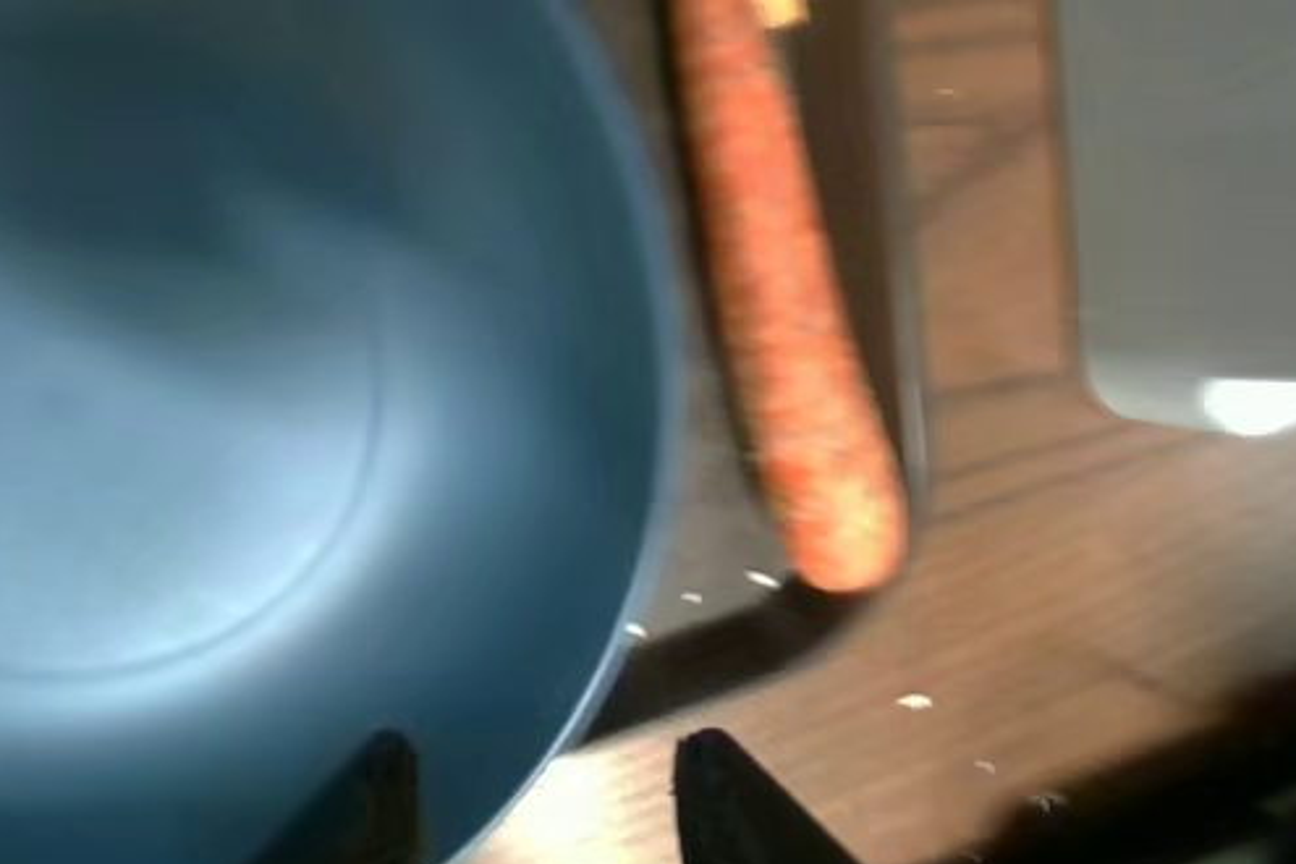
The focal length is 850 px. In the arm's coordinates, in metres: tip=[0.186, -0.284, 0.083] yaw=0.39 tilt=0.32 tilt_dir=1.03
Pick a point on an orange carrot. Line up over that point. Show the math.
Orange carrot: pixel (805, 391)
Going straight down, the gripper lands at: (439, 562)
Gap right in the picture ≈ 0.071 m
Gap up in the picture ≈ 0.030 m
Picture right, in the arm's axes = (cos(yaw), sin(yaw)) = (cos(0.39), sin(0.39)) = (0.925, 0.380)
Picture up, in the arm's axes = (-sin(yaw), cos(yaw)) = (-0.380, 0.925)
Move = gap right × picture right + gap up × picture up = 0.071 × (0.925, 0.380) + 0.030 × (-0.380, 0.925) = (0.054, 0.055) m
Target = tip + move = (0.186, -0.284) + (0.054, 0.055) = (0.240, -0.229) m
Distance to move = √(0.054² + 0.055²) = 0.077 m
Lined up already (within 0.02 m)? 0.077 ≥ 0.02, so no
